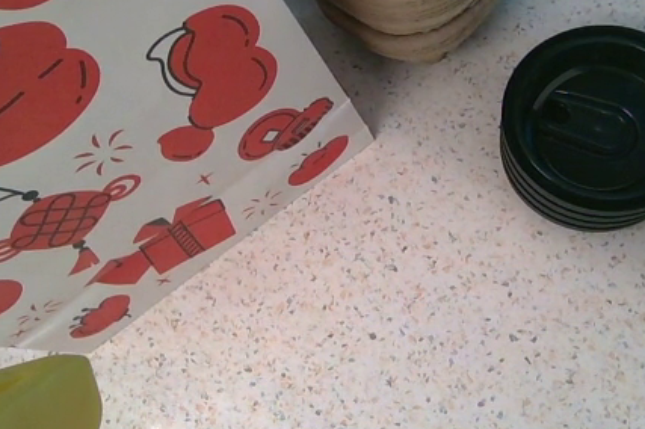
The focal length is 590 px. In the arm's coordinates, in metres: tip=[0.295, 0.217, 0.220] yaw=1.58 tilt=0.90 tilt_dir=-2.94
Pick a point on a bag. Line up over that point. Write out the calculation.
Bag: at (115, 98)
Spot straight below the gripper: (486, 411)
Error right in the image: about -0.109 m
Error up in the image: about 0.098 m
Image right, in the arm's axes = (cos(yaw), sin(yaw)) = (cos(1.58), sin(1.58)) = (-0.009, 1.000)
Image up, in the arm's axes = (-sin(yaw), cos(yaw)) = (-1.000, -0.009)
Move = error right * image right + error up * image up = -0.109 * (-0.009, 1.000) + 0.098 * (-1.000, -0.009) = (-0.097, -0.110) m
Goal = tip + move = (0.295, 0.217) + (-0.097, -0.110) = (0.198, 0.107) m
Length of the move = sqrt((-0.097)^2 + (-0.110)^2) = 0.147 m
Lined up before moving (within 0.02 m)? 0.147 >= 0.02, so no
